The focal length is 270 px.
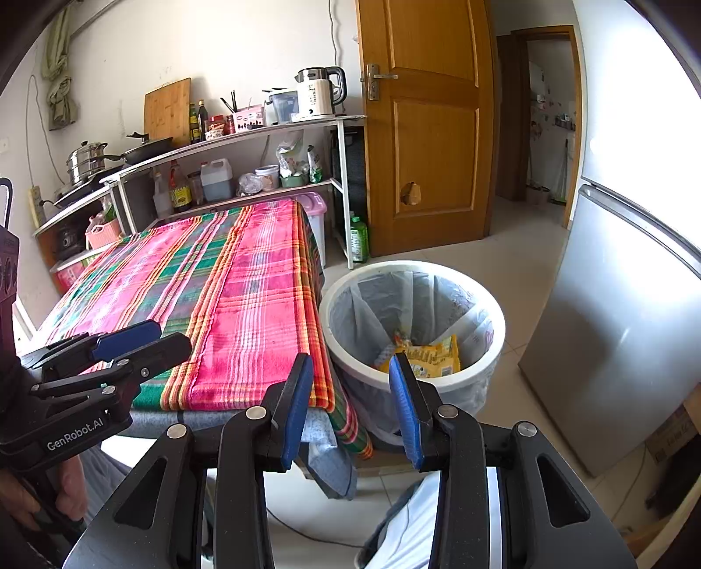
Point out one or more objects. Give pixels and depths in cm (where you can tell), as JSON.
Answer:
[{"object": "shelf rack", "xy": [246, 140]}, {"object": "fridge", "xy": [614, 328]}, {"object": "white trash bin", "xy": [338, 324]}, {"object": "wooden door", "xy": [430, 131], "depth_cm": 109.8}, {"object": "yellow wrapper", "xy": [432, 357], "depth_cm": 38.3}]

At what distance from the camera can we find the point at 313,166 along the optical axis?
125.9 cm

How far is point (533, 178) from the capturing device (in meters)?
2.32

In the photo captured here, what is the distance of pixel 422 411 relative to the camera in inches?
3.09

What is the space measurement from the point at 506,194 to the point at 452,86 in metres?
1.75

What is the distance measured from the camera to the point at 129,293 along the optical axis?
0.34 meters

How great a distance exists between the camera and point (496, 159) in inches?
51.32

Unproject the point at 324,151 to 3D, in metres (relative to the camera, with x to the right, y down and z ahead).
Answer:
(-0.134, -0.797, 1.344)

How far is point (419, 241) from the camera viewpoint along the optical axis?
1.44 m

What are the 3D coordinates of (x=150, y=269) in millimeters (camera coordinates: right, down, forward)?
(-367, -46, 400)

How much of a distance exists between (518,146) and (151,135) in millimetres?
3083

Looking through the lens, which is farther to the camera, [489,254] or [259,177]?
[489,254]

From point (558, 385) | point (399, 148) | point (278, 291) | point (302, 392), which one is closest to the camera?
point (302, 392)

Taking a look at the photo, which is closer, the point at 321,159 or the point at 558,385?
the point at 558,385

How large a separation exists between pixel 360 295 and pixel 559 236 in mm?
2154

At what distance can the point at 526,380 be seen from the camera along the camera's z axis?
0.71 m

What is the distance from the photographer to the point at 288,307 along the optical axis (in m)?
0.28

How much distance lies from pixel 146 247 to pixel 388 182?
1062 mm
